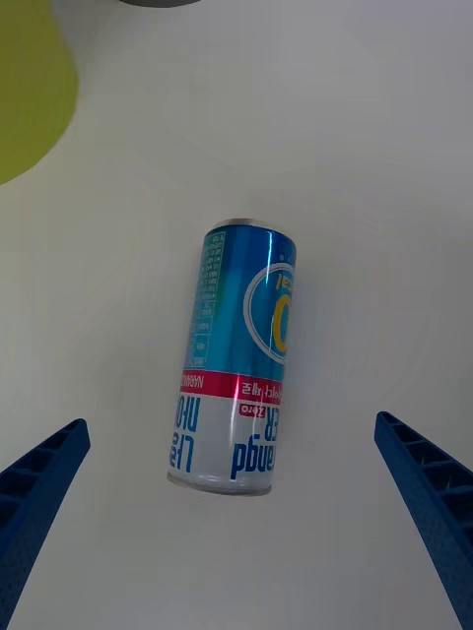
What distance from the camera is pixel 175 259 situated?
0.250 metres

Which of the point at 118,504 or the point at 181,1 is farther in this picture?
the point at 181,1

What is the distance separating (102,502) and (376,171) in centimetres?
26.3

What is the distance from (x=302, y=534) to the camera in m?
0.201

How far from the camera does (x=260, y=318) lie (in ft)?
0.620

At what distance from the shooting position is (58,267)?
10.04 inches

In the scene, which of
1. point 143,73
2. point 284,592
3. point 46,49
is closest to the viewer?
point 284,592

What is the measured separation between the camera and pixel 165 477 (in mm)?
215

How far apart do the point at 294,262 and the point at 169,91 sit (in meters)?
0.175

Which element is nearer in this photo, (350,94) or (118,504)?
(118,504)

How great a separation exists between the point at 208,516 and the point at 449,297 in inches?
7.28

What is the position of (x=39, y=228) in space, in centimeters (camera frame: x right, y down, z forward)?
(-13.3, -6.0, 26.3)

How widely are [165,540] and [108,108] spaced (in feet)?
0.952

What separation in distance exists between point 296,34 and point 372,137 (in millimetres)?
105

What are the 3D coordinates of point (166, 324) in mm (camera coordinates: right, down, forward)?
(-42, 5, 239)

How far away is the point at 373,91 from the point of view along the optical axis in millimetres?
270

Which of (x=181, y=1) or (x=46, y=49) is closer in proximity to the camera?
(x=46, y=49)

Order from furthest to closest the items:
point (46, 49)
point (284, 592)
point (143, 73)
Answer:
point (143, 73) > point (46, 49) > point (284, 592)

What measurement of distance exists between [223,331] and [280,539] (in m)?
0.115

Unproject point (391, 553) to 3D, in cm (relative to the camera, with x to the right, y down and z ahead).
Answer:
(8.0, 12.0, 19.5)

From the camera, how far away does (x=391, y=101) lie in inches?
10.49

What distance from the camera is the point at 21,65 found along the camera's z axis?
22.6 cm

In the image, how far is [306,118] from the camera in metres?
0.269
